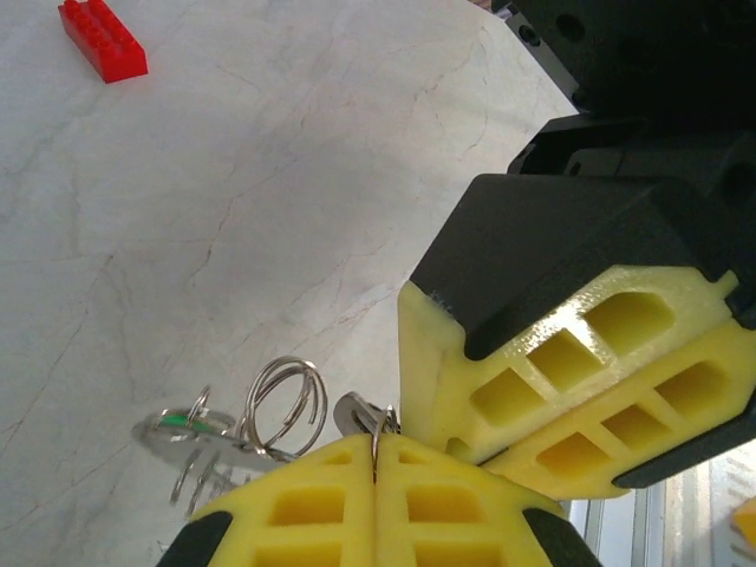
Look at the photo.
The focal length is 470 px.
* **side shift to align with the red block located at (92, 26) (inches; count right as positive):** -7.7
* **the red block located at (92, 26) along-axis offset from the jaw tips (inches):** 11.9
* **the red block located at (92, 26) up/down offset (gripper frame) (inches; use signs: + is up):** 3.7
